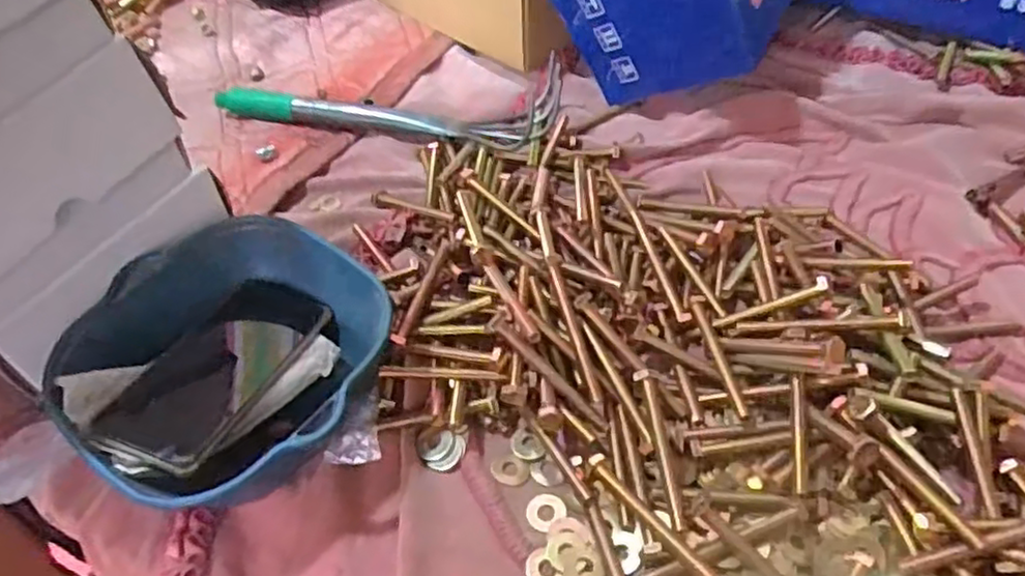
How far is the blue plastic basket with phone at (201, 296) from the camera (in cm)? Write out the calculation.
Edges: (331, 243), (108, 484)
Real size across the line of sight ≈ 21.7 cm
Size in pixels = sqrt((331 - 108)^2 + (484 - 243)^2) = 328 px
Focal length ≈ 710 px
Distance = focal length * real size / size in pixels = 710 * 21.7 / 328 = 47.0 cm
